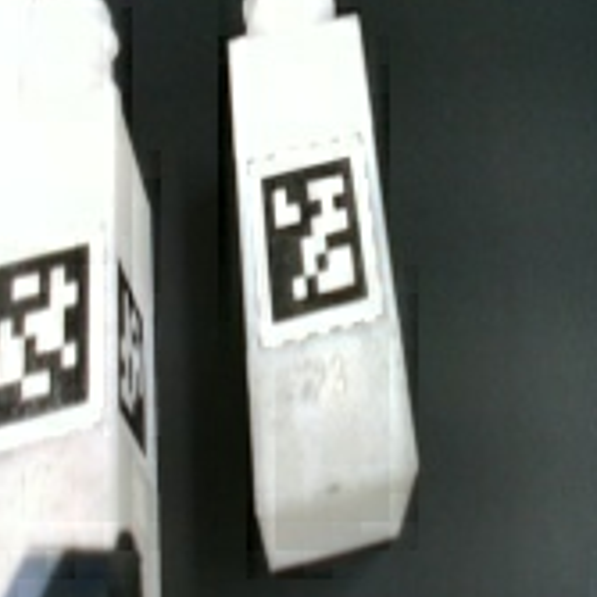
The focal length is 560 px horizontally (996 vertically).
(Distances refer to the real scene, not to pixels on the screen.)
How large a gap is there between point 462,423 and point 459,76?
0.197 ft

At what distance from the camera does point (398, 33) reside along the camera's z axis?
0.546 ft

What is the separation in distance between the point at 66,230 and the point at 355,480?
65mm

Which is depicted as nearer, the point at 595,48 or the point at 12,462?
the point at 12,462

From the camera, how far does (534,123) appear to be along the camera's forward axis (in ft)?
0.515

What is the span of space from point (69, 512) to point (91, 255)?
29mm

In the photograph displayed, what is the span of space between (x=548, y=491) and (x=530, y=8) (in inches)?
3.33

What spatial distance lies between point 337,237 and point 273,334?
0.018 meters

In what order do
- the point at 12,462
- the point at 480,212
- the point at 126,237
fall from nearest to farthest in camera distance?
the point at 12,462
the point at 126,237
the point at 480,212

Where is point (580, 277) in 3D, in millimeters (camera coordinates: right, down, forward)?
(75, -3, 145)

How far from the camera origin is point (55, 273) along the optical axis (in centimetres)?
11.5

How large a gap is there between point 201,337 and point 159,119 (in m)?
0.040

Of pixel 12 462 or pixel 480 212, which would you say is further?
pixel 480 212

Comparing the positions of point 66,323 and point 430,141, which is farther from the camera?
point 430,141

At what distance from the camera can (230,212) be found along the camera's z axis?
153 millimetres

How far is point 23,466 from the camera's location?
0.106m

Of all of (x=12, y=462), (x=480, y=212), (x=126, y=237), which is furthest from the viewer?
(x=480, y=212)

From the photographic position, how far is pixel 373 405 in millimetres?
105

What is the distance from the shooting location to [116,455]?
0.350 feet

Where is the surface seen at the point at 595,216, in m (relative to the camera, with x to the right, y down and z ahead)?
(0.081, -0.013, 0.149)

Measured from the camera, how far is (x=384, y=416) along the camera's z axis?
0.344 feet

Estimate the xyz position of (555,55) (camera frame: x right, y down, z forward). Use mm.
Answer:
(76, -41, 163)

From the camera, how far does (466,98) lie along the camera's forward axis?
160 mm
